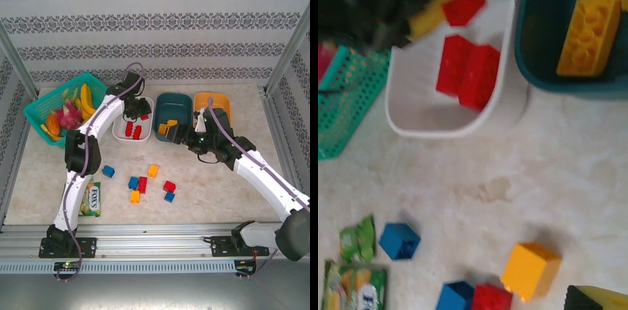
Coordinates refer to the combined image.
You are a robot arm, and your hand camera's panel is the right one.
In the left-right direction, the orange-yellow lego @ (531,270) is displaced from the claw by 8.4 cm to the right.
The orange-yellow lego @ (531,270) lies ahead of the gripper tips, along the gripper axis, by 14.0 cm.
